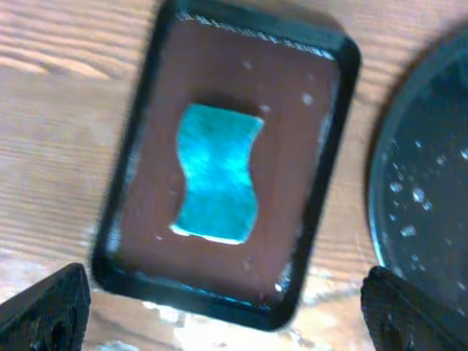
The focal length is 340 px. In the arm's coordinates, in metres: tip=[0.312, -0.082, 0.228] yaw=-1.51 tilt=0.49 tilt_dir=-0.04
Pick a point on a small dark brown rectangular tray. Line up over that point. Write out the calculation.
Small dark brown rectangular tray: pixel (313, 184)
Going straight down, the gripper lands at: (211, 207)
Offset right in the image ≈ 0.099 m
Offset up in the image ≈ 0.021 m
Image right, in the arm's axes = (cos(yaw), sin(yaw)) = (cos(-1.51), sin(-1.51)) = (0.061, -0.998)
Image up, in the arm's axes = (-sin(yaw), cos(yaw)) = (0.998, 0.061)
Move = offset right * image right + offset up * image up = 0.099 * (0.061, -0.998) + 0.021 * (0.998, 0.061) = (0.027, -0.098) m
Target = tip + move = (0.312, -0.082) + (0.027, -0.098) = (0.339, -0.180) m
Distance to move = sqrt(0.027^2 + (-0.098)^2) = 0.102 m
Lined up already (within 0.02 m)? 0.102 >= 0.02, so no
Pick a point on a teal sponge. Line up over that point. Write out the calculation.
Teal sponge: pixel (218, 173)
Going straight down, the gripper lands at: (211, 207)
Offset right in the image ≈ 0.007 m
Offset up in the image ≈ 0.030 m
Image right, in the arm's axes = (cos(yaw), sin(yaw)) = (cos(-1.51), sin(-1.51)) = (0.061, -0.998)
Image up, in the arm's axes = (-sin(yaw), cos(yaw)) = (0.998, 0.061)
Move = offset right * image right + offset up * image up = 0.007 * (0.061, -0.998) + 0.030 * (0.998, 0.061) = (0.030, -0.005) m
Target = tip + move = (0.312, -0.082) + (0.030, -0.005) = (0.342, -0.087) m
Distance to move = sqrt(0.030^2 + (-0.005)^2) = 0.030 m
Lined up already (within 0.02 m)? 0.030 >= 0.02, so no
